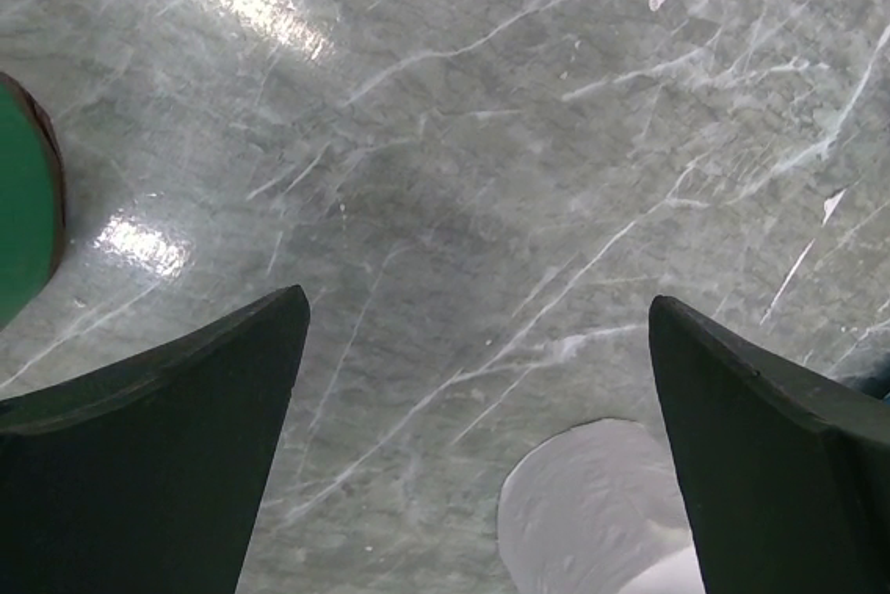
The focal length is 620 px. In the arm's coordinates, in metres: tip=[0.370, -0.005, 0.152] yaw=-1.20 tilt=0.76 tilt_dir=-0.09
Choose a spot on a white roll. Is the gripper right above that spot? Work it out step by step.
White roll: pixel (593, 527)
Going straight down, the gripper lands at: (368, 210)
Gap right in the picture ≈ 0.085 m
Gap up in the picture ≈ -0.142 m
Picture right, in the arm's axes = (cos(yaw), sin(yaw)) = (cos(-1.20), sin(-1.20)) = (0.362, -0.932)
Picture up, in the arm's axes = (-sin(yaw), cos(yaw)) = (0.932, 0.362)
Move = gap right × picture right + gap up × picture up = 0.085 × (0.362, -0.932) + (-0.142) × (0.932, 0.362) = (-0.102, -0.131) m
Target = tip + move = (0.370, -0.005) + (-0.102, -0.131) = (0.268, -0.136) m
Length of the move = √((-0.102)² + (-0.131)²) = 0.166 m
Lined up (within 0.02 m)? 0.166 ≥ 0.02, so no
